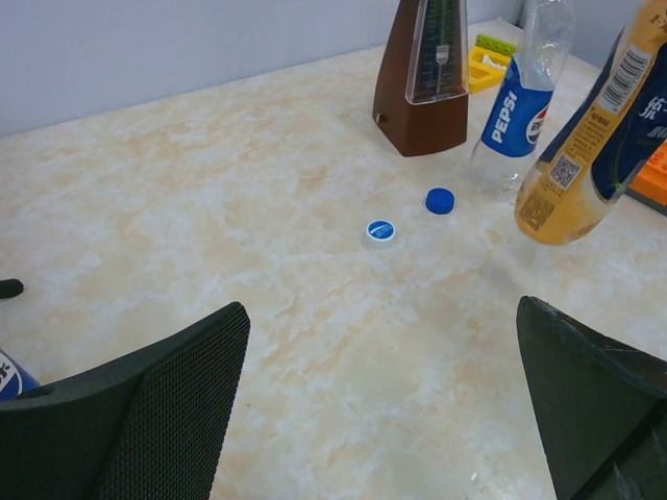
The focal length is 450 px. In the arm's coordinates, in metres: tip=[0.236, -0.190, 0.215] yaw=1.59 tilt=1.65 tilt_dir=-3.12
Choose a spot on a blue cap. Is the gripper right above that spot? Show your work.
Blue cap: at (439, 200)
Where the gripper would land: (368, 495)
Offset right in the picture ≈ 0.068 m
Offset up in the picture ≈ 0.281 m
Picture right, in the arm's axes = (cos(yaw), sin(yaw)) = (cos(1.59), sin(1.59)) = (-0.019, 1.000)
Picture up, in the arm's axes = (-sin(yaw), cos(yaw)) = (-1.000, -0.019)
Move = offset right · picture right + offset up · picture up = 0.068 · (-0.019, 1.000) + 0.281 · (-1.000, -0.019) = (-0.282, 0.063) m
Target = tip + move = (0.236, -0.190) + (-0.282, 0.063) = (-0.046, -0.127) m
Distance to move = √((-0.282)² + 0.063²) = 0.289 m
Lined up (within 0.02 m)? 0.289 ≥ 0.02, so no
